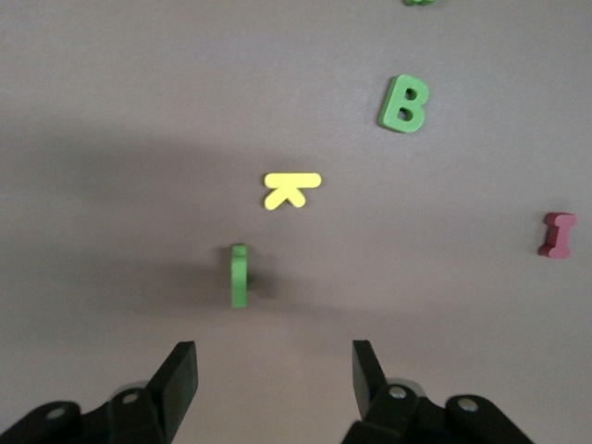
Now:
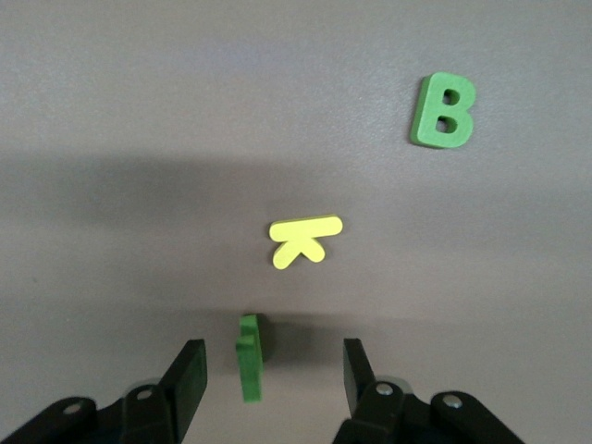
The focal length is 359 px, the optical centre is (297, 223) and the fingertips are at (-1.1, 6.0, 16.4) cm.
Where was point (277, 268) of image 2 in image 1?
[267, 209]
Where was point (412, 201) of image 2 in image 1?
[374, 169]
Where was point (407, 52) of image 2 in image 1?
[383, 55]
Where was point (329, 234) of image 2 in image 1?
[310, 186]
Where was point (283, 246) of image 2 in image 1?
[273, 192]
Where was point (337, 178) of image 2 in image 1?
[320, 144]
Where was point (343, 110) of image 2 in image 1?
[331, 93]
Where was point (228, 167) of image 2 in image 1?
[238, 126]
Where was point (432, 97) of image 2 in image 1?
[397, 92]
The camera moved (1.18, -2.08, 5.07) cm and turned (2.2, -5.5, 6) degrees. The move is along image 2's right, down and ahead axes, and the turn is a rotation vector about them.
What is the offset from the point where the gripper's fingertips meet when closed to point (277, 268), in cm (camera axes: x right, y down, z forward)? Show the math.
In image 1: (267, 209)
Lens distortion: small
Without the rotation = (267, 209) rotated by (-2.2, 5.5, -6) degrees = (301, 224)
Disparity in y = 224 − 268 = -44 px
Pixels from centre = 224 − 223 = 1 px
Depth = (focal length × move down − pixels from centre × move ahead) ÷ disparity = (359 × (-2.08) − 1 × 5.07) ÷ (-44) = (-746.72 − 5.07) ÷ (-44) = -751.79 ÷ (-44) = 17.1 cm
Right of the camera = (x − centre x) × depth ÷ focal length = (277 − 297) × 17.1 ÷ 359 = -1.0 cm
Down from the camera = (y − centre y) × depth ÷ focal length = (268 − 223) × 17.1 ÷ 359 = 2.1 cm
Offset = (right, down, depth) − fingertips = (-1.0, 2.1, 17.1) − (-1.1, 6.0, 16.4) = (0.1, -3.9, 0.7) cm
Would the fingertips close on that exact spot? no
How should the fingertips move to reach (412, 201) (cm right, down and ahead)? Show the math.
In image 1: (374, 169)
Lens distortion: small
Without the rotation = (374, 169) rotated by (-2.2, 5.5, -6) degrees = (405, 172)
Disparity in y = 172 − 201 = -29 px
Pixels from centre = 172 − 223 = -51 px
Depth = (focal length × move down − pixels from centre × move ahead) ÷ disparity = (359 × (-2.08) − (-51) × 5.07) ÷ (-29) = (-746.72 − (-258.57)) ÷ (-29) = -488.15 ÷ (-29) = 16.8 cm
Right of the camera = (x − centre x) × depth ÷ focal length = (412 − 297) × 16.8 ÷ 359 = 5.4 cm
Down from the camera = (y − centre y) × depth ÷ focal length = (201 − 223) × 16.8 ÷ 359 = -1.0 cm
Offset = (right, down, depth) − fingertips = (5.4, -1.0, 16.8) − (-1.1, 6.0, 16.4) = (6.5, -7.0, 0.4) cm
Would the fingertips close on that exact spot? no
